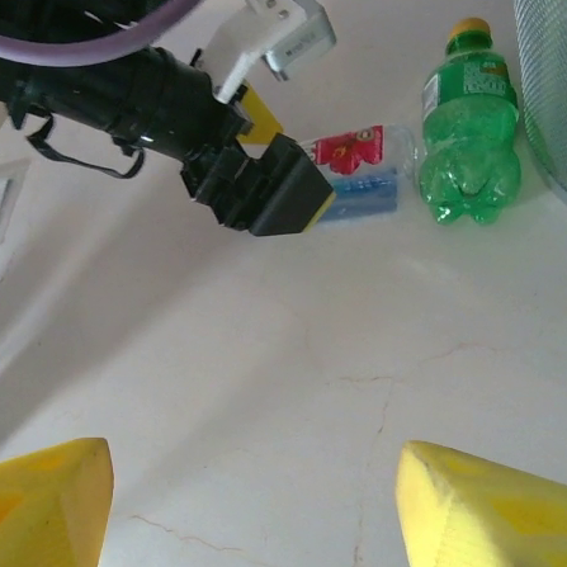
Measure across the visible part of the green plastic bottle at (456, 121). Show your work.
True span ≈ 5.8 cm
Edge pixels: (424, 121), (516, 121)
Span in pixels = 516 - 424 = 92 px
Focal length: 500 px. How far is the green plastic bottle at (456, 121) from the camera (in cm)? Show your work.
Distance from the camera = focal length × true span / span in pixels = 500 × 5.8 / 92 = 31.5 cm
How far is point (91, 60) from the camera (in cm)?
21.8
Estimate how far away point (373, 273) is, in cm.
36.8
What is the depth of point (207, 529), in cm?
34.6
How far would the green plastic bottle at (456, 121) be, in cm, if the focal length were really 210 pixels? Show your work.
Distance from the camera = focal length × true span / span in pixels = 210 × 5.8 / 92 = 13.2 cm
